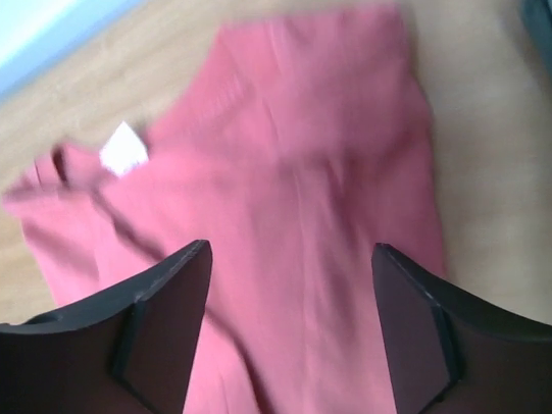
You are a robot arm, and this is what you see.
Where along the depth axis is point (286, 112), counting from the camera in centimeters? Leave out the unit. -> 17.6
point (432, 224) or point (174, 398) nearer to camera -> point (174, 398)
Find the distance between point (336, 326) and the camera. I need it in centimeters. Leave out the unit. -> 17.3
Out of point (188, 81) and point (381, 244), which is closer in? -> point (381, 244)
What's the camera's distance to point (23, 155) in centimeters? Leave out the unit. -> 29.0
